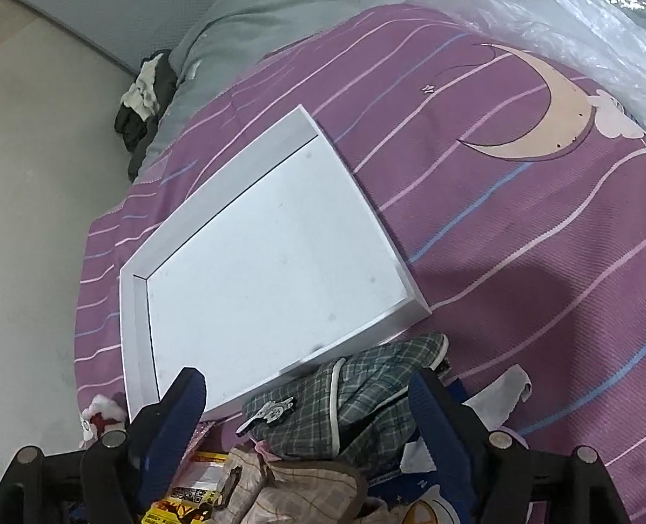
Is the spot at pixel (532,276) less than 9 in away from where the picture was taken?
Yes.
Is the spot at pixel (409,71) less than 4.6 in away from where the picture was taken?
No.
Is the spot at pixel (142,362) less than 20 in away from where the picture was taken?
Yes.
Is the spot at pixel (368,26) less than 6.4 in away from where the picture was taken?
No.
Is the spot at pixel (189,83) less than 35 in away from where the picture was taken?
Yes.
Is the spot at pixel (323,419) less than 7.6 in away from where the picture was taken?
Yes.
